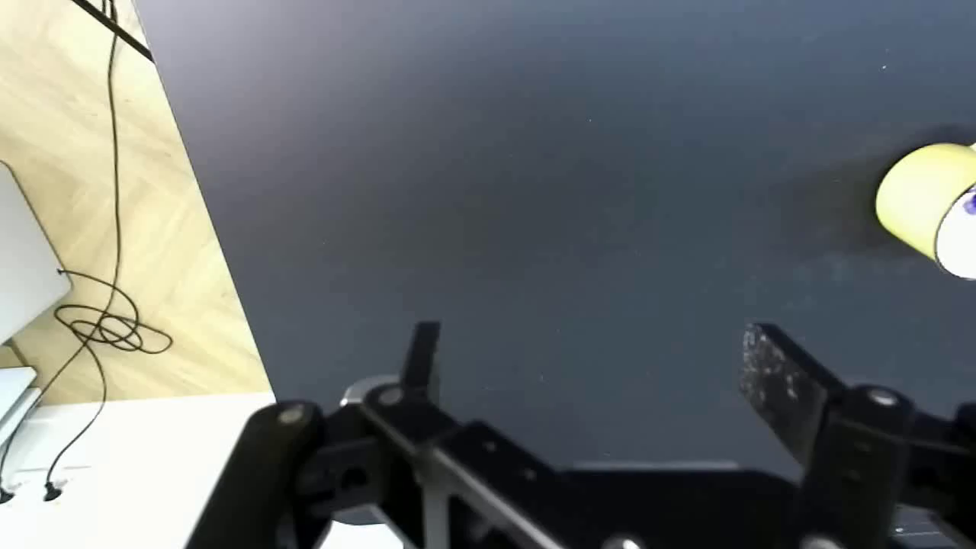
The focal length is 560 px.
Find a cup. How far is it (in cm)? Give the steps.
Location: (918, 195)
Edges: (925, 146), (925, 255)
Span in the image = 255 - 146 = 109 px
True span ~ 9.6 cm
Depth = focal length * true span / span in the image = 560 * 9.6 / 109 = 49.3 cm
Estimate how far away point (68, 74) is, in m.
1.274
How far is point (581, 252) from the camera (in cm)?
52.9
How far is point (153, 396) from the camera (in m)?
1.716
